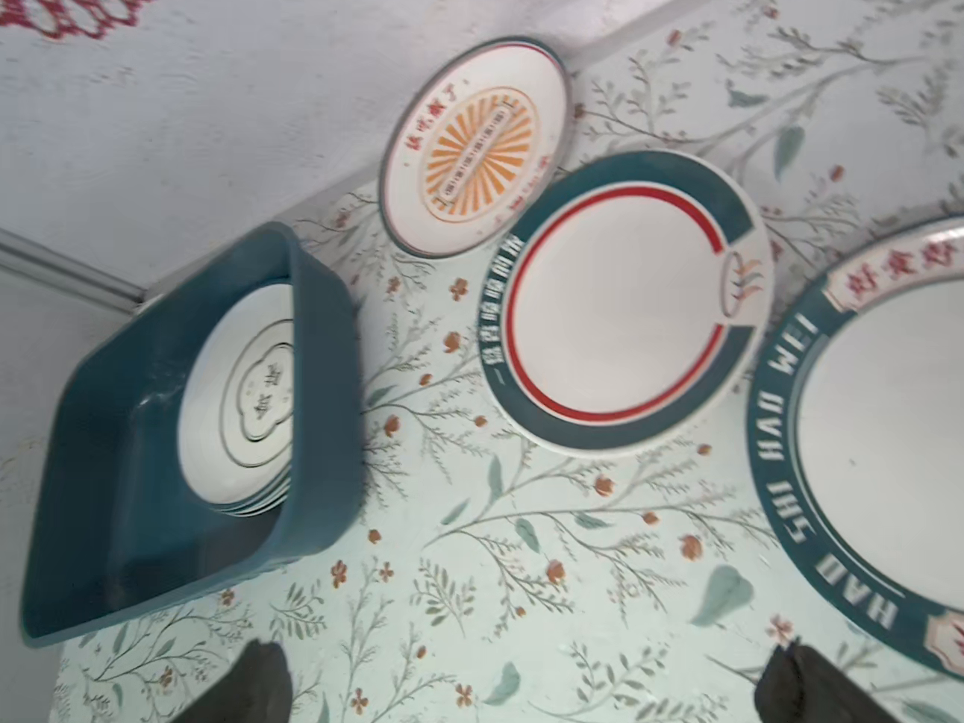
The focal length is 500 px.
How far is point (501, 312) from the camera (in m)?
0.336
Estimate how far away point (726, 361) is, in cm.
25.6
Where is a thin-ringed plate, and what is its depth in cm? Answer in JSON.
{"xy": [480, 132], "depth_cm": 40.1}
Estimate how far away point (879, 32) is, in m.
0.276
